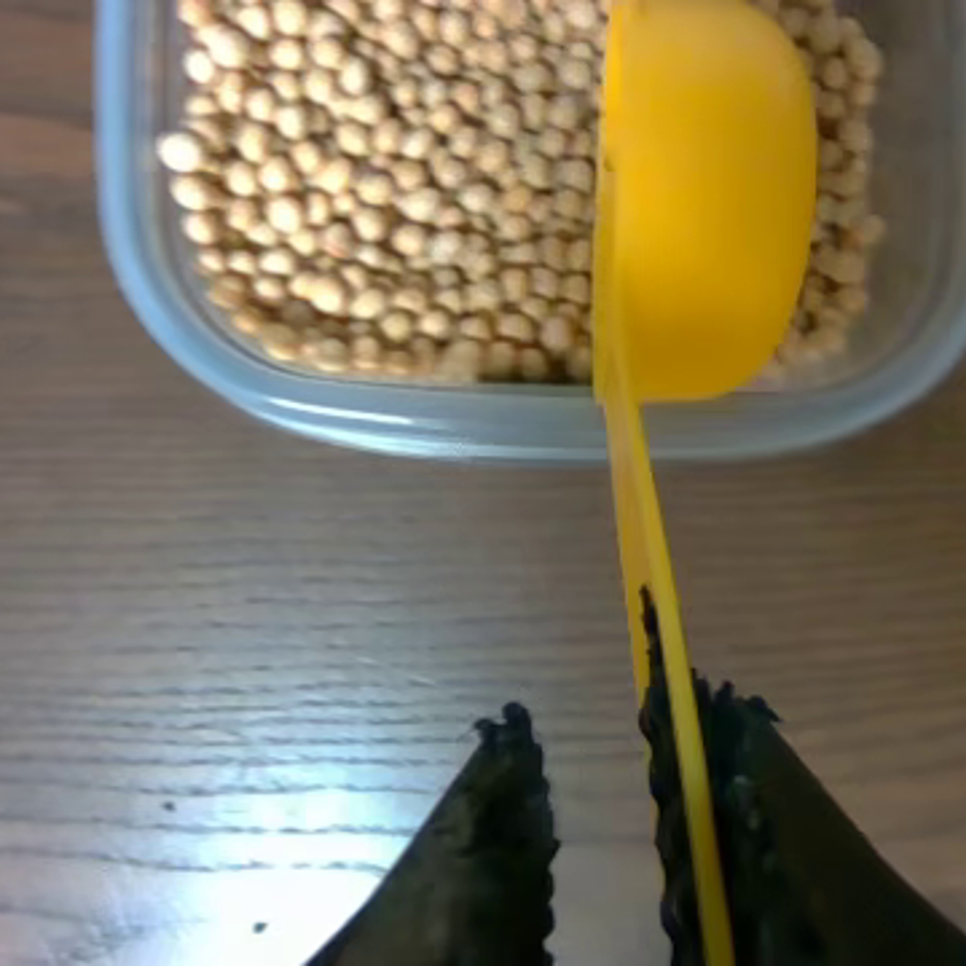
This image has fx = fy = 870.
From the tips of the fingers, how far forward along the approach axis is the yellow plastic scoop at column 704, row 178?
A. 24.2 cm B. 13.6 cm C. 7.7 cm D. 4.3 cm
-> C
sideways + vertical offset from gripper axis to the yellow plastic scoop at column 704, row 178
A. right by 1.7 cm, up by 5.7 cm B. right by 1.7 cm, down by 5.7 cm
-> A
